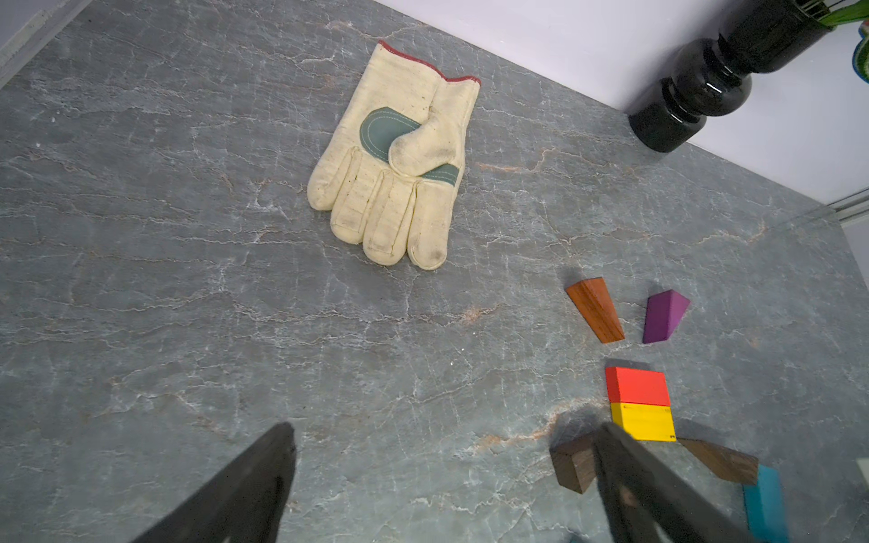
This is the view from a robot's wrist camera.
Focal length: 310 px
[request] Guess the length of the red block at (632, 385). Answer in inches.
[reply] around 2.5 in
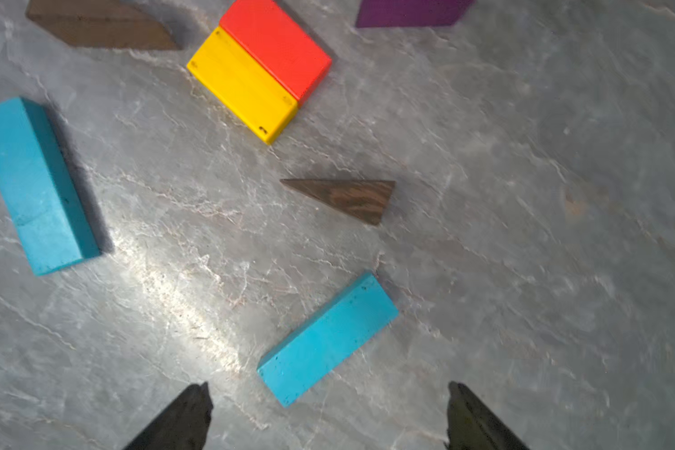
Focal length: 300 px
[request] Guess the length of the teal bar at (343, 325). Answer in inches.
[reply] around 3.5 in
